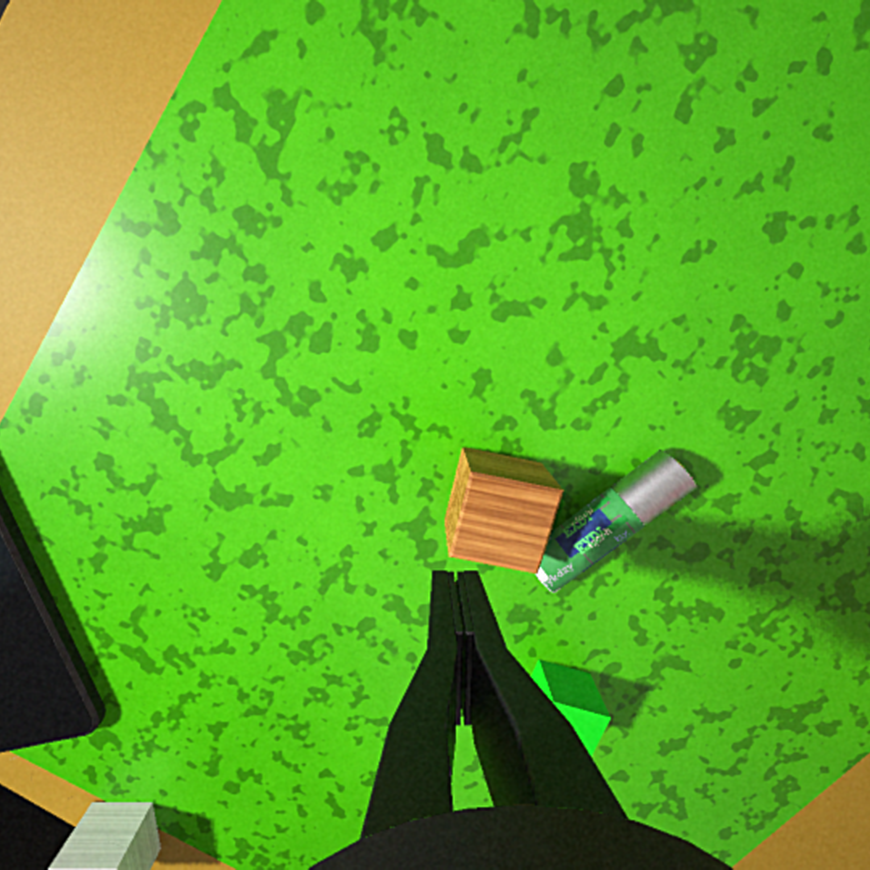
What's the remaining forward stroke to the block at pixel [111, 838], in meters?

0.056 meters

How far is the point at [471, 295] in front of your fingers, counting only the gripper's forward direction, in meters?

0.069 meters

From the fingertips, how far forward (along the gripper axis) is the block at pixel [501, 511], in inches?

1.5 inches

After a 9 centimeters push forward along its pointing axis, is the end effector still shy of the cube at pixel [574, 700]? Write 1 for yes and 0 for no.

0

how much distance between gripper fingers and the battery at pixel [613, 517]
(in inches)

3.2 inches

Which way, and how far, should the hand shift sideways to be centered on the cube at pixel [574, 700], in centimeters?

right by 5.3 centimeters

